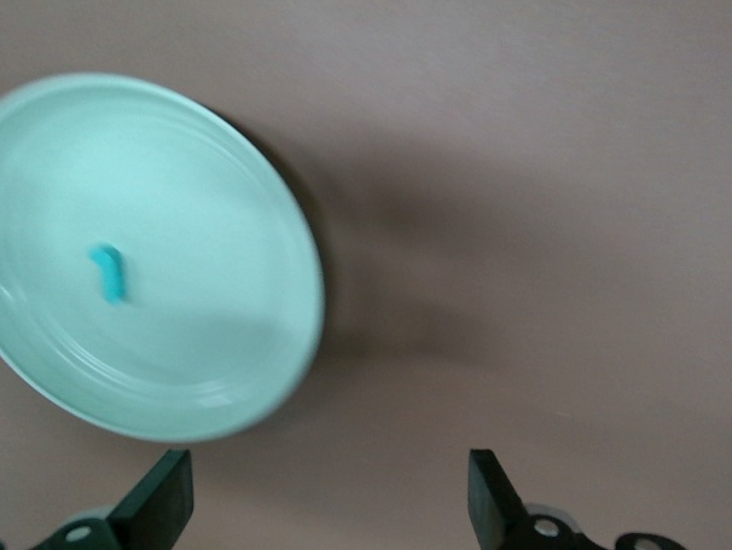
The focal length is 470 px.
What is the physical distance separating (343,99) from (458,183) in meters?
0.070

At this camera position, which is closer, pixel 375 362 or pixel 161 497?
pixel 161 497

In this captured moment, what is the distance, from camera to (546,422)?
277 millimetres

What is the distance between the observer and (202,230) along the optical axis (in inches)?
9.89

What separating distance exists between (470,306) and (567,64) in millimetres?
125

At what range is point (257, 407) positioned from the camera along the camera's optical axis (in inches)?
10.19

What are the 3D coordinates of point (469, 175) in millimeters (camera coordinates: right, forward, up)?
(51, 234, 49)

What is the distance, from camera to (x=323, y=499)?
0.311 metres

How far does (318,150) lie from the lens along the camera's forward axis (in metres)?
0.236

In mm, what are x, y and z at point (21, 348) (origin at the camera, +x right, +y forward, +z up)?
(-200, 266, -43)

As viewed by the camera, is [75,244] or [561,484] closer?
[75,244]

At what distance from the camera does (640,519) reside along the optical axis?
11.60 inches

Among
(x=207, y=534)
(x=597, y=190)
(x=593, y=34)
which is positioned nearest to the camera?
(x=593, y=34)

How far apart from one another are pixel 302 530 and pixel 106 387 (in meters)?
0.163

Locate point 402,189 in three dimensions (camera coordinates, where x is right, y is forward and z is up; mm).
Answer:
(19, 239, 44)

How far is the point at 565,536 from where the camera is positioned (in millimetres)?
101

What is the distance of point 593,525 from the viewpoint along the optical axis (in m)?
0.298

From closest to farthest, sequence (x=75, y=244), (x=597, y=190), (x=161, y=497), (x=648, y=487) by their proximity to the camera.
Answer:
(x=161, y=497) < (x=597, y=190) < (x=75, y=244) < (x=648, y=487)

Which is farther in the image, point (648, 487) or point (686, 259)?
point (648, 487)

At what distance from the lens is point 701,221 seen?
23.1cm

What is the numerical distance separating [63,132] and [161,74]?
59 millimetres

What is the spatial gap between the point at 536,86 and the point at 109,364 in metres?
0.283

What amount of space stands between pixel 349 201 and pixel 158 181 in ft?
0.331
